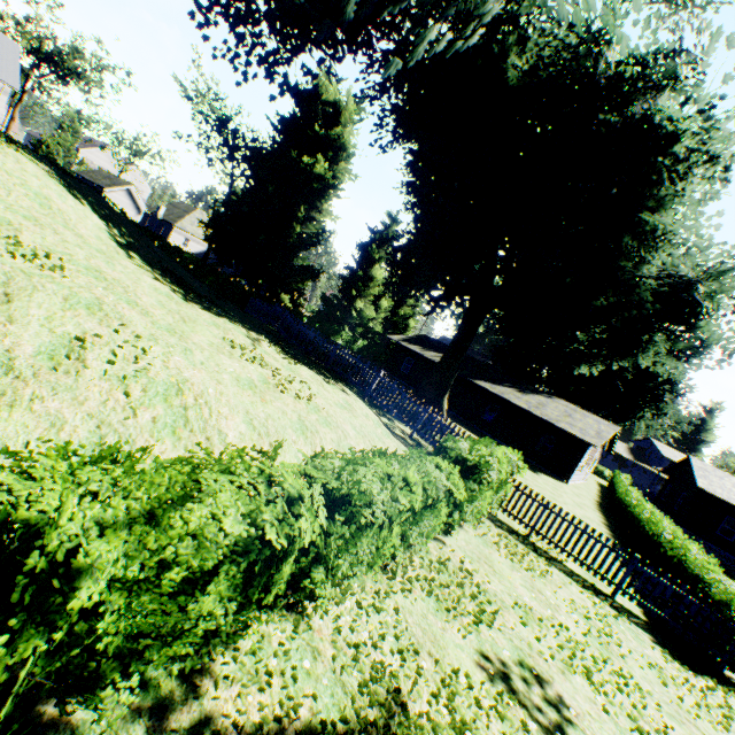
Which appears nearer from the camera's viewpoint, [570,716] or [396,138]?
[570,716]

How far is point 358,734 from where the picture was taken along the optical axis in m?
3.58

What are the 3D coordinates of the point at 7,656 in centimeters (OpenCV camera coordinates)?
(-197, 158, 202)

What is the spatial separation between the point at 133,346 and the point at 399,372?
33.5m

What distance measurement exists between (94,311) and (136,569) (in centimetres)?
528

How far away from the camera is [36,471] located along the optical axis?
246 centimetres

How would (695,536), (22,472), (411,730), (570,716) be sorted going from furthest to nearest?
(695,536) > (570,716) > (411,730) > (22,472)

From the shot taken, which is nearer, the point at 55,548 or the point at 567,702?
the point at 55,548

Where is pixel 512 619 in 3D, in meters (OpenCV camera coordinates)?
(2.71, 4.69, 6.84)

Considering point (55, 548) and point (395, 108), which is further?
point (395, 108)

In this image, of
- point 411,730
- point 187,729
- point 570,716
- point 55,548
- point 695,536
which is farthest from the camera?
point 695,536

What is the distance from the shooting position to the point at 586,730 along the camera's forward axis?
5.13m

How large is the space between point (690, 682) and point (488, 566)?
15.6ft

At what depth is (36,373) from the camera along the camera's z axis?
4.70 m

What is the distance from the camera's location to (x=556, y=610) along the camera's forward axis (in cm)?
804

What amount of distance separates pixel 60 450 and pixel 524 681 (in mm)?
6691

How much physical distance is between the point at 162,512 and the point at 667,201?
22.3 meters

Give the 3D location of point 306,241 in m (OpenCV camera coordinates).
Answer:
(-6.39, -13.09, 38.25)

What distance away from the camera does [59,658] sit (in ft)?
7.95

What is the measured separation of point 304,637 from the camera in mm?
4309

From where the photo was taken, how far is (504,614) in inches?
270

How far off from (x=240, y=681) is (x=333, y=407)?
7263 mm

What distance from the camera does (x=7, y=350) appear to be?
15.4ft
